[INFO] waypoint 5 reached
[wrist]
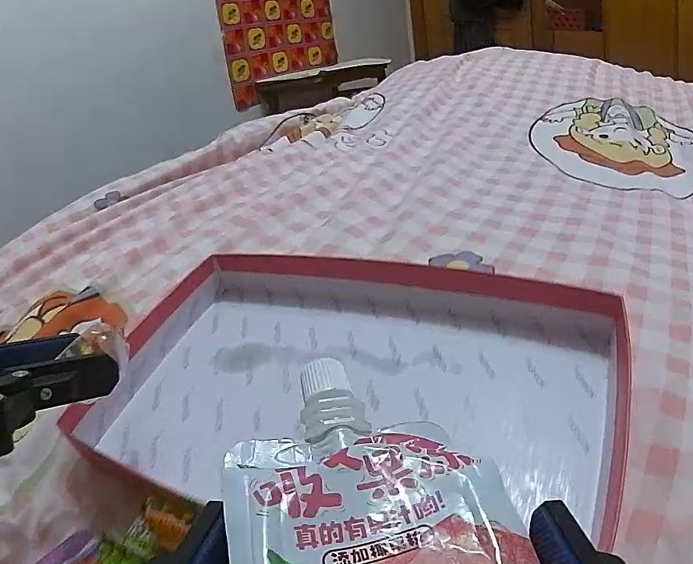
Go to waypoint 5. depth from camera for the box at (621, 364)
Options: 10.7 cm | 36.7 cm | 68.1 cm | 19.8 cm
19.8 cm
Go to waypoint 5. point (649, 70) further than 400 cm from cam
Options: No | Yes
No
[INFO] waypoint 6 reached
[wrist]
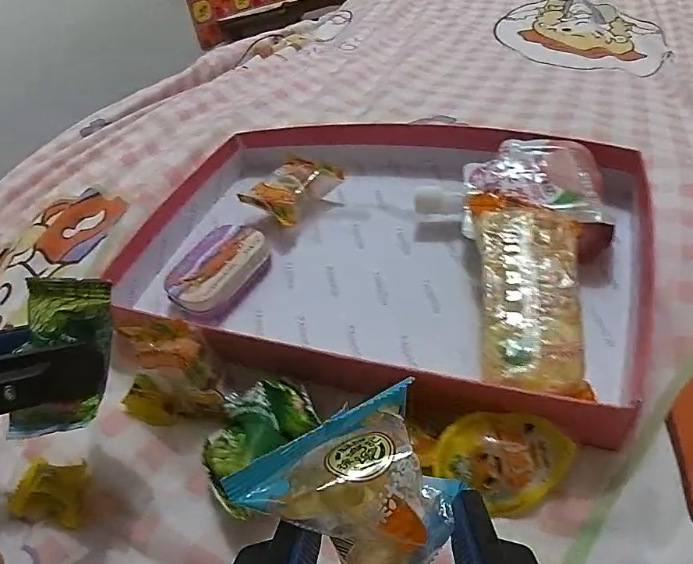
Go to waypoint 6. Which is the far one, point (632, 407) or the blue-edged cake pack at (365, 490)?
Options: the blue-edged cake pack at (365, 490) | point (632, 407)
point (632, 407)
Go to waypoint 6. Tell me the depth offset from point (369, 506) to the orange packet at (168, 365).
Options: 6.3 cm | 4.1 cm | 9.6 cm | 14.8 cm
9.6 cm
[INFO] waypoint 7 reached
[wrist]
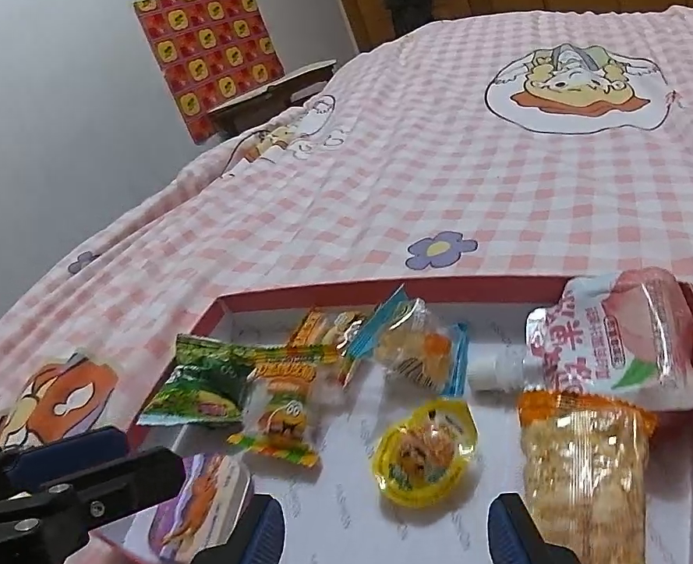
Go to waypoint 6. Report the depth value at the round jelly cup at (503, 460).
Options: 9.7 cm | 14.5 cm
14.5 cm
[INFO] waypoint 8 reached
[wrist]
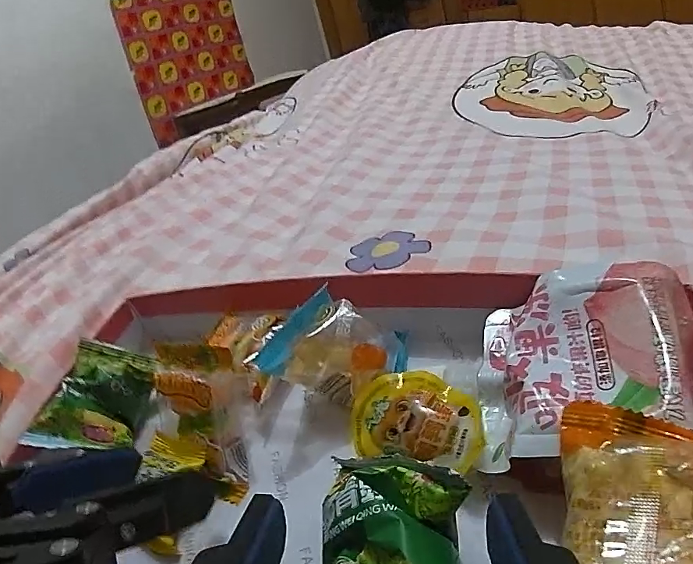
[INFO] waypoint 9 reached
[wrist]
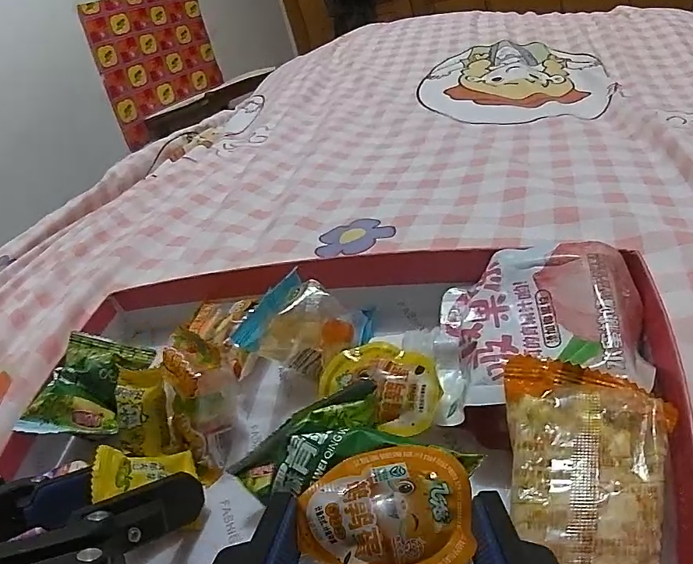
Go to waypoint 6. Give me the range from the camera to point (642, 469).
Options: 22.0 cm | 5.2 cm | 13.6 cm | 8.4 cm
13.6 cm
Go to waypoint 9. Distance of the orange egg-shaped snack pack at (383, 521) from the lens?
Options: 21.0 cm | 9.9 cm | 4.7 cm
9.9 cm
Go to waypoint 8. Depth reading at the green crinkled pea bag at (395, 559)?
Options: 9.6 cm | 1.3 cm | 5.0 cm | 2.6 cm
9.6 cm
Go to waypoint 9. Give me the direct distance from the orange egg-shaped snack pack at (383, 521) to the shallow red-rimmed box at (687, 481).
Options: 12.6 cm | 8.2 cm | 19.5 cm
8.2 cm
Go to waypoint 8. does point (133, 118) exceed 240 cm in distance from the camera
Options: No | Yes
No
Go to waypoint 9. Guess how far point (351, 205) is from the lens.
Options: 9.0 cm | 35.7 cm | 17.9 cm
35.7 cm
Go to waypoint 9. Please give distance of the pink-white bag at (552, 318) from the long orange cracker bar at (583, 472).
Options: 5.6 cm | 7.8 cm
5.6 cm
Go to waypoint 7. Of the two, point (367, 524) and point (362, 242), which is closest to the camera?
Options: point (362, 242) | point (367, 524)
point (367, 524)
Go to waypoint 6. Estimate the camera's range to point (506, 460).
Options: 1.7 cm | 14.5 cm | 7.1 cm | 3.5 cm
14.5 cm
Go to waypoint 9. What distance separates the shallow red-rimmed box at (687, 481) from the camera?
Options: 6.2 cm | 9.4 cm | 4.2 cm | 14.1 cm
9.4 cm
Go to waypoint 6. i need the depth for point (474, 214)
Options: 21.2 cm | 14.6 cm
21.2 cm
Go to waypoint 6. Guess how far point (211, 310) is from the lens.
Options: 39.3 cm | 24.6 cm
24.6 cm
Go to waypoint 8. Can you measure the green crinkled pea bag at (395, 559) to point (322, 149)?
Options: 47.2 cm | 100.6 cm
47.2 cm
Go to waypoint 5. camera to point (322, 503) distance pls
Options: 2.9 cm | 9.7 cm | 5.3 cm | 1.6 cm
9.7 cm
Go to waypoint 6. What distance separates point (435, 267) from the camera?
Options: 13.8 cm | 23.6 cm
23.6 cm
